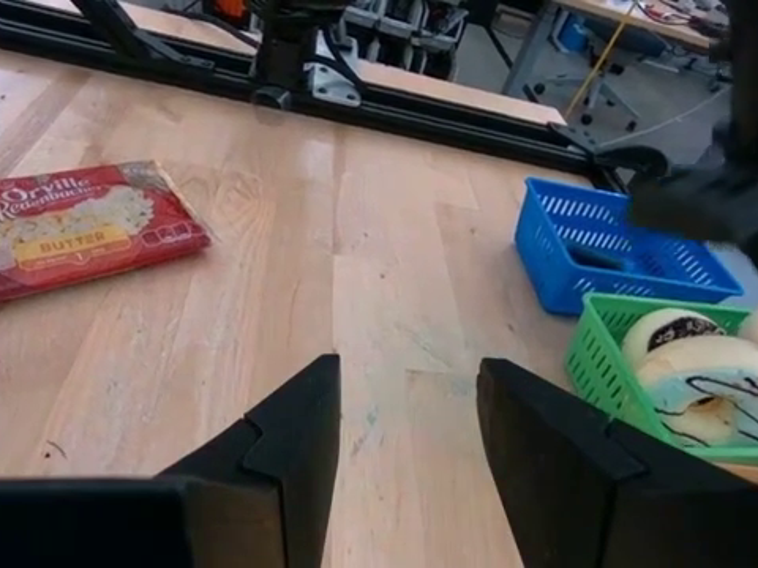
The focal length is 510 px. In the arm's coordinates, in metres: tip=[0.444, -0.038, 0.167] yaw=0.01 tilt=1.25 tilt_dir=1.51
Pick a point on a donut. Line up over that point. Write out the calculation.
Donut: at (719, 387)
Spot straight below the gripper: below the image
Error right in the image ≈ 0.203 m
Error up in the image ≈ 0.102 m
Image right, in the arm's axes = (cos(yaw), sin(yaw)) = (cos(0.01), sin(0.01)) = (1.000, 0.010)
Image up, in the arm's axes = (-sin(yaw), cos(yaw)) = (-0.010, 1.000)
Move = error right × image right + error up × image up = 0.203 × (1.000, 0.010) + 0.102 × (-0.010, 1.000) = (0.202, 0.104) m
New position = tip + move = (0.444, -0.038) + (0.202, 0.104) = (0.646, 0.066) m
Distance to move = √(0.202² + 0.104²) = 0.227 m
Lined up to begin with (within 0.02 m)? 0.227 ≥ 0.02, so no
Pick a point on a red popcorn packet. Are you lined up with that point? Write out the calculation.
Red popcorn packet: at (5, 239)
Spot straight below the gripper: below the image
Error right in the image ≈ -0.189 m
Error up in the image ≈ 0.168 m
Image right, in the arm's axes = (cos(yaw), sin(yaw)) = (cos(0.01), sin(0.01)) = (1.000, 0.010)
Image up, in the arm's axes = (-sin(yaw), cos(yaw)) = (-0.010, 1.000)
Move = error right × image right + error up × image up = -0.189 × (1.000, 0.010) + 0.168 × (-0.010, 1.000) = (-0.191, 0.166) m
New position = tip + move = (0.444, -0.038) + (-0.191, 0.166) = (0.253, 0.128) m
Distance to move = √((-0.191)² + 0.166²) = 0.253 m
Lined up (within 0.02 m)? 0.253 ≥ 0.02, so no
